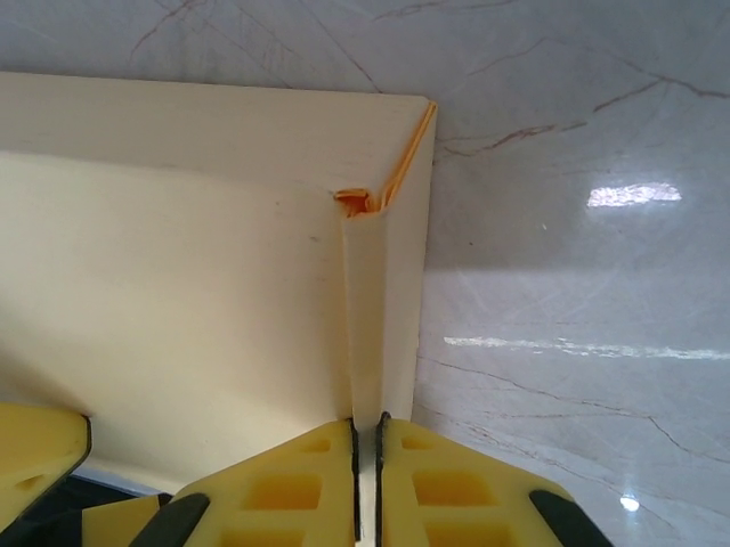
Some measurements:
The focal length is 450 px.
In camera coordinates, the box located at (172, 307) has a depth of 8 centimetres.
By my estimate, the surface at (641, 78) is 7 centimetres from the camera.
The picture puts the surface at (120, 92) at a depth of 9 centimetres.
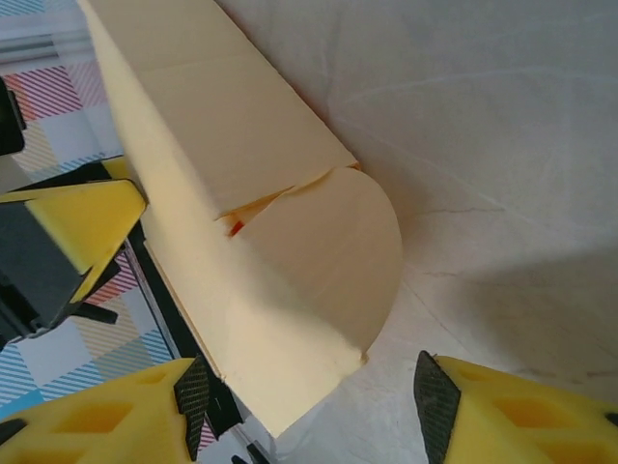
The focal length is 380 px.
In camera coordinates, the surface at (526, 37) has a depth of 6 centimetres.
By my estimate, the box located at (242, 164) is 10 centimetres from the camera.
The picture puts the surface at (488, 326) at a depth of 9 centimetres.
